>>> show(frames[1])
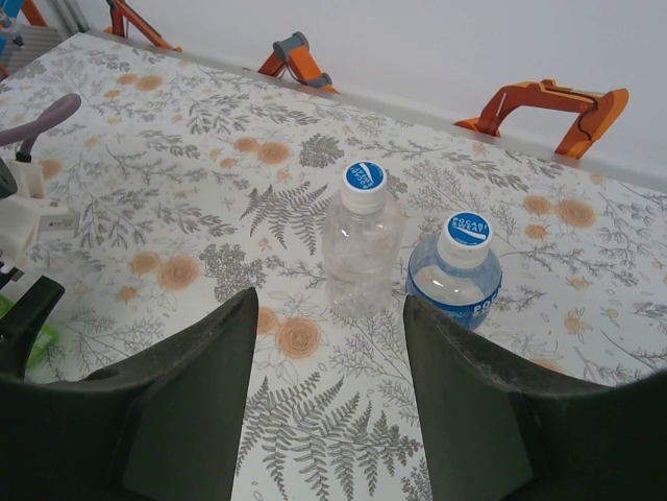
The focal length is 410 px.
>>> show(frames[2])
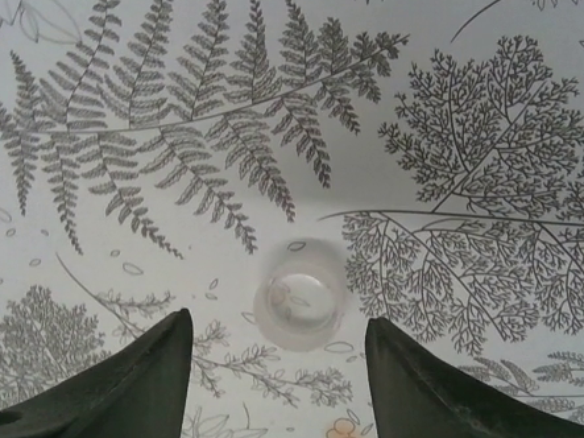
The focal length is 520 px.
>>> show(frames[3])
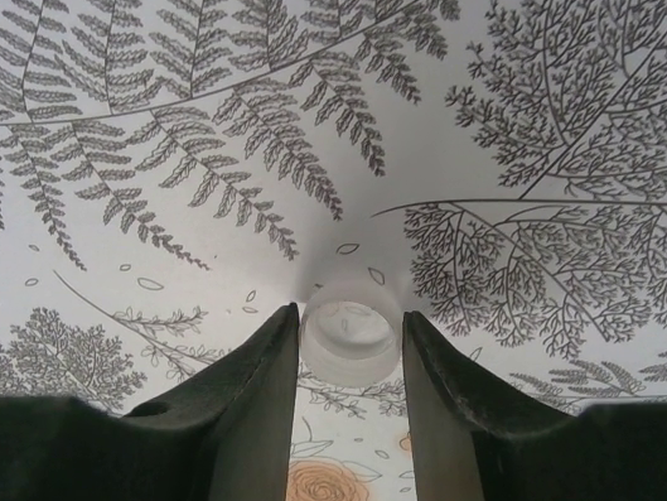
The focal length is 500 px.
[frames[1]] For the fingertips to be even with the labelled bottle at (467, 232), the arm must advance 0.08 meters.
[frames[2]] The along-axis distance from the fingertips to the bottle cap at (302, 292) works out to 0.03 meters.
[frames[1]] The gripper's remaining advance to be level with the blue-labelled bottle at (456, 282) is 0.07 meters.
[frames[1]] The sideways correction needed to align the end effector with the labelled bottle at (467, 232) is 0.08 meters right.
